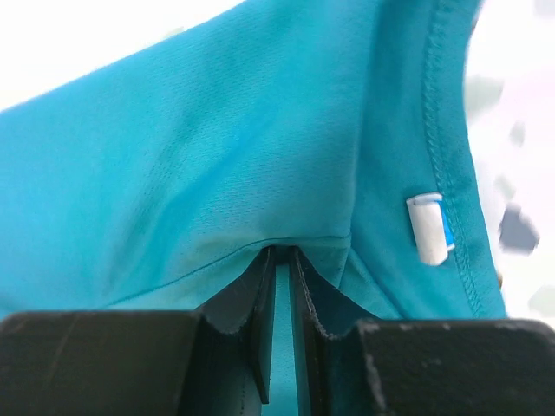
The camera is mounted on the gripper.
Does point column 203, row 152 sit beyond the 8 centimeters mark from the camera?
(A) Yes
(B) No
A
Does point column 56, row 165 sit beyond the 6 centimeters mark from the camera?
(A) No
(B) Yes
B
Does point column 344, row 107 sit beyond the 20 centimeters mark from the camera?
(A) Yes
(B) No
B
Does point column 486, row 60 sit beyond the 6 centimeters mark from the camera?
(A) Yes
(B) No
A
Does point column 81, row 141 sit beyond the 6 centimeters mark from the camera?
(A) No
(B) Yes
B
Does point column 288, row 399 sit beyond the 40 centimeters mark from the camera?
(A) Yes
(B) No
B
